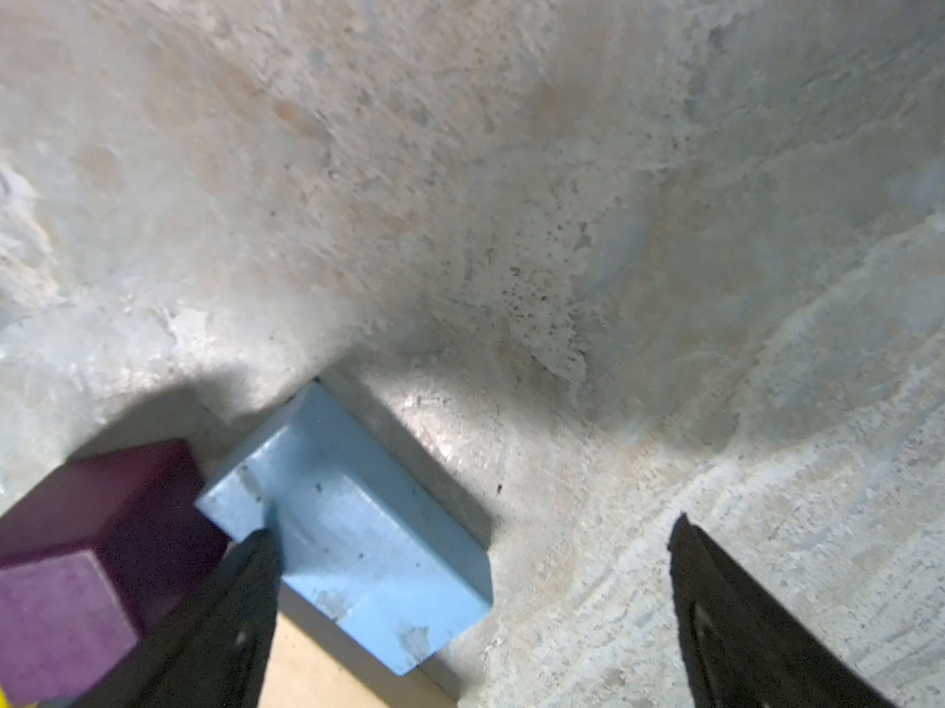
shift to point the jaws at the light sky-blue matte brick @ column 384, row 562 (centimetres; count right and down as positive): -1.7, +0.6
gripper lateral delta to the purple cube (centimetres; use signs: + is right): -6.2
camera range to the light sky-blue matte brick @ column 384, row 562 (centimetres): 10.0
